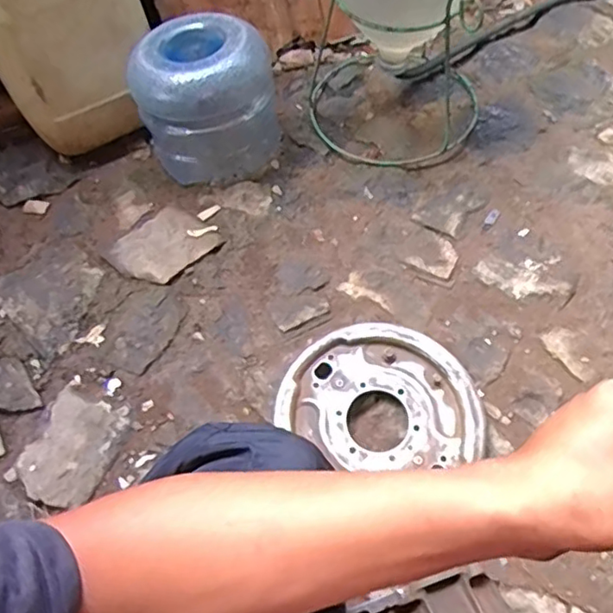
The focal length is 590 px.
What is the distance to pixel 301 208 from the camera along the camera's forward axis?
3.651 feet

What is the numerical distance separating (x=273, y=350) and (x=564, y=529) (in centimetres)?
69.9

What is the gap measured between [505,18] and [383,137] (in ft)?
1.626

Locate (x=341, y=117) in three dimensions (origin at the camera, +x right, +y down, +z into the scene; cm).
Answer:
(7.4, -39.9, 123.0)

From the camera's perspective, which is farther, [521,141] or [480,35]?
[480,35]

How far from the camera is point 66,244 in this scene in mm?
1056

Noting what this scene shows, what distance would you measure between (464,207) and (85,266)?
0.697 metres

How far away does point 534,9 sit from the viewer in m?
1.387

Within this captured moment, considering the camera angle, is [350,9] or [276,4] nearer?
[350,9]

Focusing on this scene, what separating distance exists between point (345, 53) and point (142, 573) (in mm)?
1311

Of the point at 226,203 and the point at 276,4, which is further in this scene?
the point at 276,4

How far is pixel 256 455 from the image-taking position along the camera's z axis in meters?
0.416

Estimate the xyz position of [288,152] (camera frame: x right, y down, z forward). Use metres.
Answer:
(-0.036, -0.311, 1.172)

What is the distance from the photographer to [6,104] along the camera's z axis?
116.0 cm

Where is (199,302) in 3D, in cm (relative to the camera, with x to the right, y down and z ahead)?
(-18.4, -0.7, 101.3)

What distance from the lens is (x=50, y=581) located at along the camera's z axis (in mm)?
314

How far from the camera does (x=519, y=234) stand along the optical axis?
3.484 feet

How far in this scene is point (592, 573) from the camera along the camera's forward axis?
0.788 metres

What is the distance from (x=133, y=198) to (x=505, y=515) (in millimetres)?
976

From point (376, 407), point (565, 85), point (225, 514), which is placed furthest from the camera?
point (565, 85)

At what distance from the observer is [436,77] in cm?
125.9

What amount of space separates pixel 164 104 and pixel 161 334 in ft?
1.278

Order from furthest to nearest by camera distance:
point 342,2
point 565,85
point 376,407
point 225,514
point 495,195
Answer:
point 565,85
point 495,195
point 342,2
point 376,407
point 225,514
